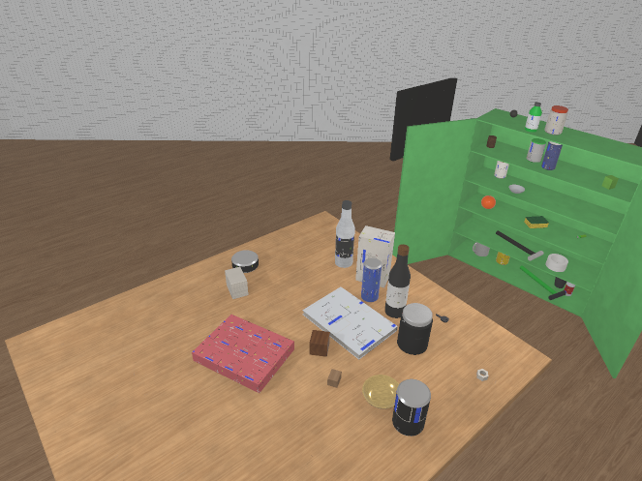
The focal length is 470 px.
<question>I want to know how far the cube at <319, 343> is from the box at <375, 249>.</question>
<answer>0.34 m</answer>
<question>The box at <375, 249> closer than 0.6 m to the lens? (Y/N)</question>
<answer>N</answer>
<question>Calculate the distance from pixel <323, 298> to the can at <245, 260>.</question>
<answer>0.30 m</answer>
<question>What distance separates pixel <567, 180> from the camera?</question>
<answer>2.26 m</answer>
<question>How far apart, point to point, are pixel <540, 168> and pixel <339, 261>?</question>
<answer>1.42 m</answer>
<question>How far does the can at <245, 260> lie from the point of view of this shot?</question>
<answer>1.52 m</answer>
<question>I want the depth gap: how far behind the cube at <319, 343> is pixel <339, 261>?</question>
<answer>0.32 m</answer>
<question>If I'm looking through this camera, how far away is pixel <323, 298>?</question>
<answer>1.40 m</answer>
